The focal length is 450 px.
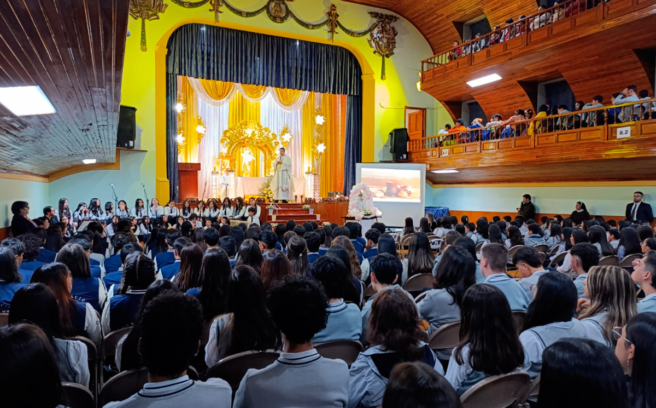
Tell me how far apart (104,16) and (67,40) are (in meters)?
0.41

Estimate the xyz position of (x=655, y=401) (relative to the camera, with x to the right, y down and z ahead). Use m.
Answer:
(1.05, 0.64, 1.45)

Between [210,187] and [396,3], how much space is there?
8.86 meters

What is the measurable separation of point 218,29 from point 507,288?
43.0 feet

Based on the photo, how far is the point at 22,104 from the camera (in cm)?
338

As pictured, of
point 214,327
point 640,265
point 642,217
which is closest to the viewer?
point 214,327

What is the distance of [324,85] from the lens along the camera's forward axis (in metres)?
15.3

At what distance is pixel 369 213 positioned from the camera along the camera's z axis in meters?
11.5

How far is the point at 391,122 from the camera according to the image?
640 inches

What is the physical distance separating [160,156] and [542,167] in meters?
10.6

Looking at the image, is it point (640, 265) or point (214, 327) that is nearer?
point (214, 327)

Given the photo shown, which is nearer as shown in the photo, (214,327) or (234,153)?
(214,327)

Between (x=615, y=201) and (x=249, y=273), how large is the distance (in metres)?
11.5

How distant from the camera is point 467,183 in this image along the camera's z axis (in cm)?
1535

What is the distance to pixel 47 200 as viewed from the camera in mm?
11820

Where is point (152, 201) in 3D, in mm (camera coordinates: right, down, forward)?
(-4295, -67, 11055)

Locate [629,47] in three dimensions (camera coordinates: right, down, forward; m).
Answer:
(6.44, -3.34, 9.63)

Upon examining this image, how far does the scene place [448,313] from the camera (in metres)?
2.80

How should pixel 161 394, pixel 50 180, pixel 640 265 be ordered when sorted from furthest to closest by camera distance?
pixel 50 180, pixel 640 265, pixel 161 394

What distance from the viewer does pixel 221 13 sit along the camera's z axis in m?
13.5

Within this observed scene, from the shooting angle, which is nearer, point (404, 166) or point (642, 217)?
point (642, 217)

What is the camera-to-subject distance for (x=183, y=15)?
13094 mm

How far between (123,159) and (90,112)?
9.04 m
